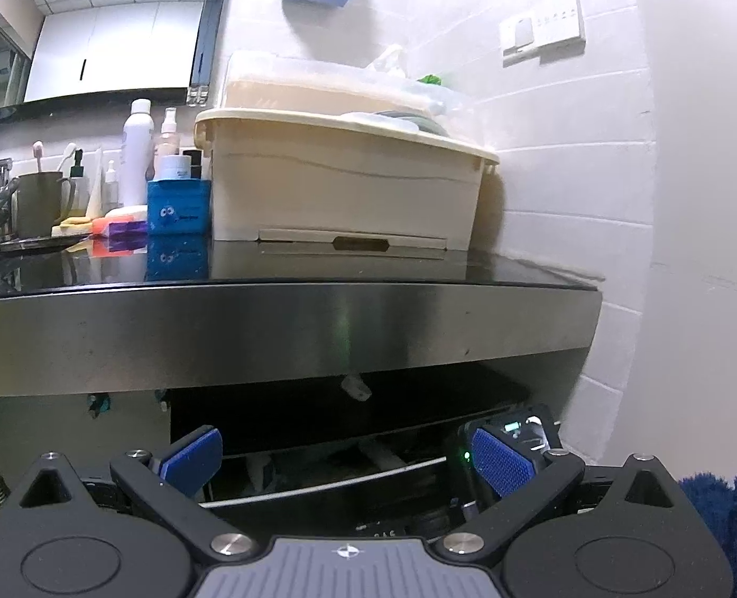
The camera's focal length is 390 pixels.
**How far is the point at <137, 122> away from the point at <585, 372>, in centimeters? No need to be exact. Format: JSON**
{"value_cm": 80}

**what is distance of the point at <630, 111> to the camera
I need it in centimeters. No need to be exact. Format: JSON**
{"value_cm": 36}

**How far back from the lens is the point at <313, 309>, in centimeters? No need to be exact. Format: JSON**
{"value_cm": 27}

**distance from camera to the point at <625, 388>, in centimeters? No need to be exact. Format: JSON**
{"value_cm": 39}

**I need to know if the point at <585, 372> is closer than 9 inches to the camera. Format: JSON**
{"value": false}

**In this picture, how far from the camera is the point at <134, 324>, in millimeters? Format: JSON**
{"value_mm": 218}

